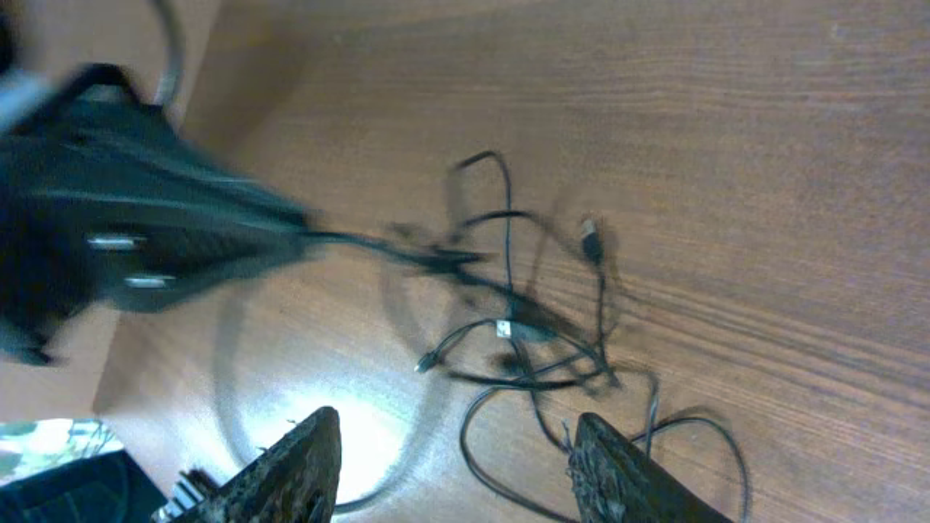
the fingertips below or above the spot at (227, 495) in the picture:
above
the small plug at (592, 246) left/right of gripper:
right
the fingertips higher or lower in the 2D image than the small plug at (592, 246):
lower
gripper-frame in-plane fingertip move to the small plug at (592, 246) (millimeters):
right: 100 and down: 70
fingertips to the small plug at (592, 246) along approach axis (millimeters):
266
